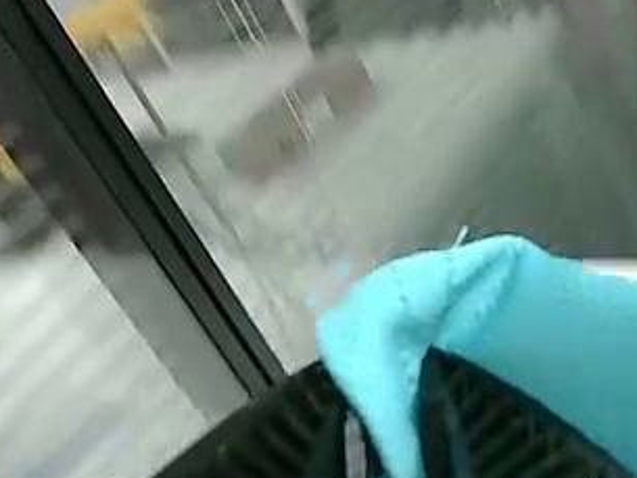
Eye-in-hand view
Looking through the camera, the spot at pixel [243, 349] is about 70.8 centimetres away.
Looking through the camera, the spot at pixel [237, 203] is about 71.4 centimetres away.
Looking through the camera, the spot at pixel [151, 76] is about 66.3 centimetres away.
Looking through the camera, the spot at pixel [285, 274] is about 74.7 centimetres away.
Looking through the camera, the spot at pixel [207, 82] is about 69.5 centimetres away.
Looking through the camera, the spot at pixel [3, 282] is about 58.4 centimetres away.
